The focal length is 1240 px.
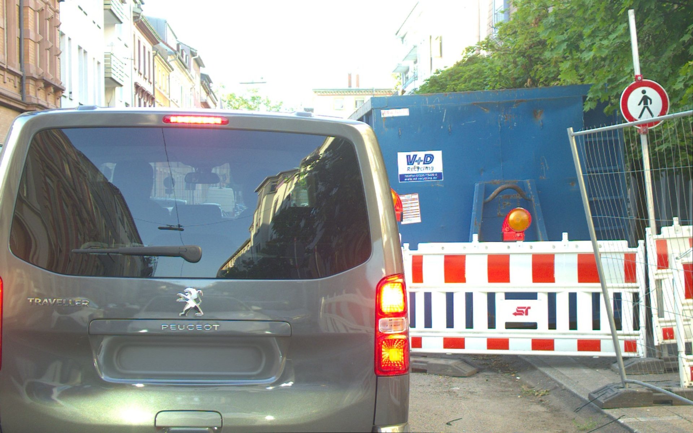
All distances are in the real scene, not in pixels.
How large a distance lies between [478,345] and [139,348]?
648 cm

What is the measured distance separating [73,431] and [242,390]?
0.66 metres

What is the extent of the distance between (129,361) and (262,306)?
55cm

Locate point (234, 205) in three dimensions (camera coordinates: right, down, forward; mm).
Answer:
(-425, -24, 4785)

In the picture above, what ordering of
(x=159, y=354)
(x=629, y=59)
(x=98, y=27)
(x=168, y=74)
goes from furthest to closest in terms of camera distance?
(x=168, y=74), (x=98, y=27), (x=629, y=59), (x=159, y=354)

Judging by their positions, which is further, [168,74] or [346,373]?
[168,74]

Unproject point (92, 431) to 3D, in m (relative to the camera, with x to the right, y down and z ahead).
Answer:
(-0.96, 0.83, 4.74)

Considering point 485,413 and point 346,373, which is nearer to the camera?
point 346,373

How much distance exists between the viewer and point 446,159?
1232cm

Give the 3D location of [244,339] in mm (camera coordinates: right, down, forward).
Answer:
(-388, 492, 4797)

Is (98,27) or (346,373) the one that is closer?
(346,373)

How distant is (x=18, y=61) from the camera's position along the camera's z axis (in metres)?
32.1

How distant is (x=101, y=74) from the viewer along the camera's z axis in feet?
151

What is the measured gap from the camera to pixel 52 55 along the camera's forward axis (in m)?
36.0

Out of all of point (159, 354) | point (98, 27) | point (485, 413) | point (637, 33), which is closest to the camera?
point (159, 354)

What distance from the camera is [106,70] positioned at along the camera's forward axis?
4789 centimetres

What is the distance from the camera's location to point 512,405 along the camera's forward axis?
373 inches

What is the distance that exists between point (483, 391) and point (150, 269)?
594 cm

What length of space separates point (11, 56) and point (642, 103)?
23.7 m

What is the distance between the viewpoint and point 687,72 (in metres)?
11.3

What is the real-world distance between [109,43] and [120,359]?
148 ft

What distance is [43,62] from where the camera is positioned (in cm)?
3428

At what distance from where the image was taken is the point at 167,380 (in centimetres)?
479
